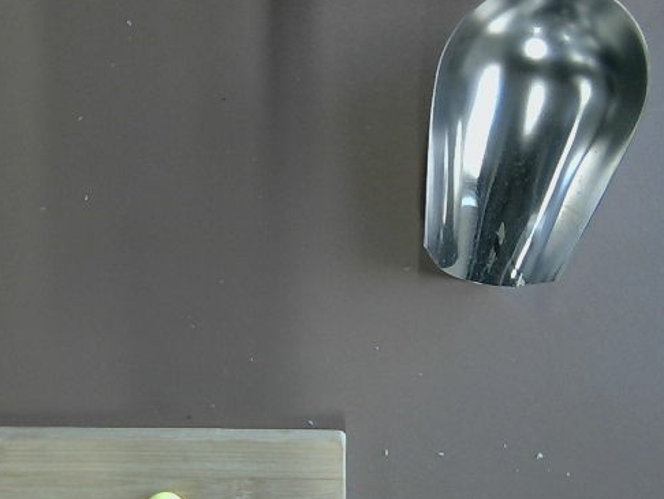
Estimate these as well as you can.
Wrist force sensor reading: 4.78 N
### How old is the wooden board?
Can't tell from the photo

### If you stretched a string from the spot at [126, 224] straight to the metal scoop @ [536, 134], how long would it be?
21.6 centimeters.

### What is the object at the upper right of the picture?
A shiny metal scoop

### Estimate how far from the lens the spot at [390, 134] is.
33.4 centimeters.

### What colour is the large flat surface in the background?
Greyish brown

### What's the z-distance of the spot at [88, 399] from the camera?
34.1 centimeters.

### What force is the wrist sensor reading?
4.78 N

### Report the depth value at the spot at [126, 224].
33.8 centimeters.

